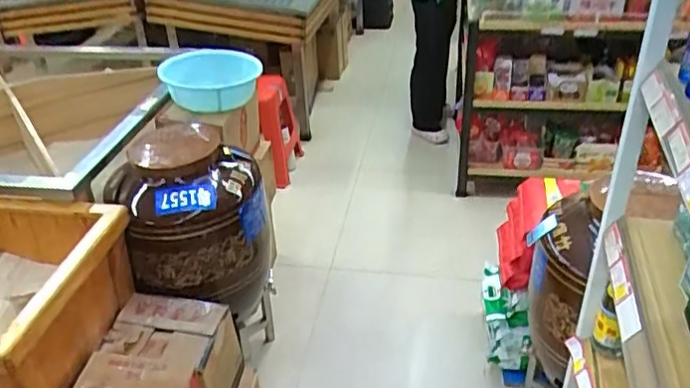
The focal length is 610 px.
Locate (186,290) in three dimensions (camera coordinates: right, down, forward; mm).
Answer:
(-409, 247, 1576)

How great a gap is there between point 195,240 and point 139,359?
0.316 meters

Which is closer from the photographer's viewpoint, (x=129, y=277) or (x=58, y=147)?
(x=129, y=277)

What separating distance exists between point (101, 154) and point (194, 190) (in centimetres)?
67.4

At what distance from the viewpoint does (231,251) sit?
1.558 metres

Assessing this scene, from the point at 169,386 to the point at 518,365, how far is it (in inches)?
48.85

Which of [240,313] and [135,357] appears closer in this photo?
[135,357]

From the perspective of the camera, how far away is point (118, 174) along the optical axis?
5.321ft

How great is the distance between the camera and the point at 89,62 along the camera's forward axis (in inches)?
91.58

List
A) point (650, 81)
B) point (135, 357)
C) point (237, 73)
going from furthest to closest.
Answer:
point (237, 73) > point (135, 357) > point (650, 81)

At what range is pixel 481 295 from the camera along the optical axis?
2322 millimetres

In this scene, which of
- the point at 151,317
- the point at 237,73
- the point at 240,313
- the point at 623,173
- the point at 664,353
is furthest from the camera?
the point at 237,73

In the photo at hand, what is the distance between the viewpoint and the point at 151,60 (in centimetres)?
242.2

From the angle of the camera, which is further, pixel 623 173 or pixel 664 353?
pixel 623 173

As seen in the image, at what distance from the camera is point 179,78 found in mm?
1869

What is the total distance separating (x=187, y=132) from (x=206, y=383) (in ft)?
2.183

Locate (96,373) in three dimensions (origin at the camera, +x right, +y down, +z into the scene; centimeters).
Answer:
(-55.4, 40.1, 136.5)

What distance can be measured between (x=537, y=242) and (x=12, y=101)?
154.7cm

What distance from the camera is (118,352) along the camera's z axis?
142.4 centimetres

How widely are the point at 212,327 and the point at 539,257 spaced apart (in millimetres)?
866

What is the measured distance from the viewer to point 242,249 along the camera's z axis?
159.2 centimetres

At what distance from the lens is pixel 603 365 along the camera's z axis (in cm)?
128.4

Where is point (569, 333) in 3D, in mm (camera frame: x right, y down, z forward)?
(532, 331, 1451)
